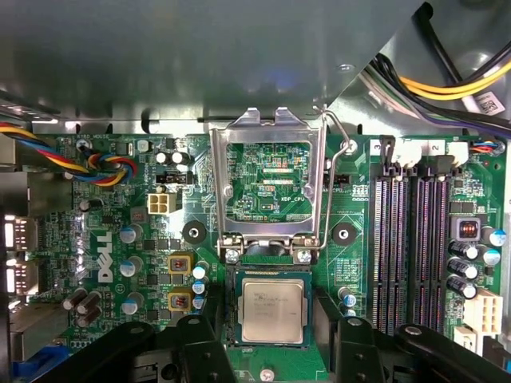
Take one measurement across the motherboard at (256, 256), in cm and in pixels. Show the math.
Actual span ≈ 23.5 cm
Edge pixels: (25, 256), (499, 256)
Span in pixels = 499 - 25 = 474 px
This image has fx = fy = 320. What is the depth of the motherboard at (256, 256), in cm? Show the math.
Depth = focal length × actual span / span in pixels = 320 × 23.5 / 474 = 15.9 cm
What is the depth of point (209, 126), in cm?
16.2
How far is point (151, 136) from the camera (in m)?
0.157
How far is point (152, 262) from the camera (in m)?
0.161
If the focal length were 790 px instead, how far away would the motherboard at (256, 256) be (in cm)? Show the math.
Depth = focal length × actual span / span in pixels = 790 × 23.5 / 474 = 39.2 cm
